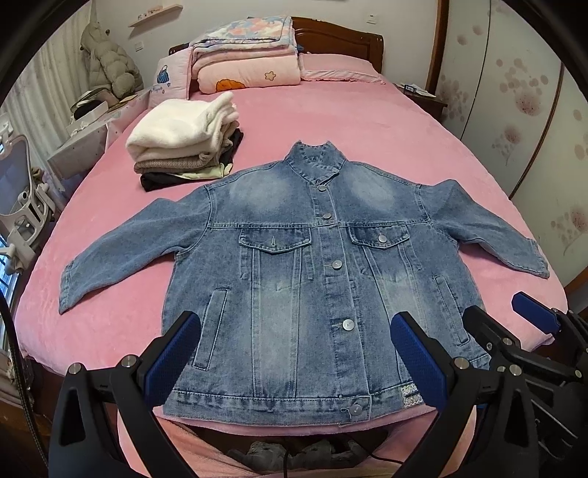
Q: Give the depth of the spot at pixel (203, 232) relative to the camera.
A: 38.9 centimeters
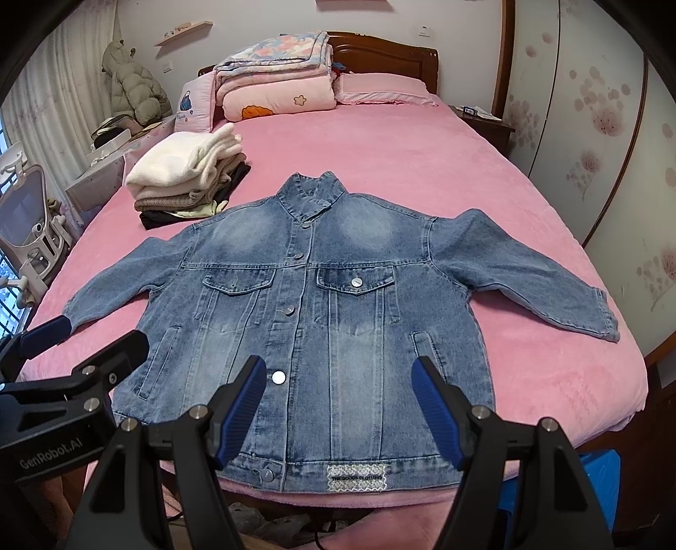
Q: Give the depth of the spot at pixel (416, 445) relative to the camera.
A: 23.5 centimeters
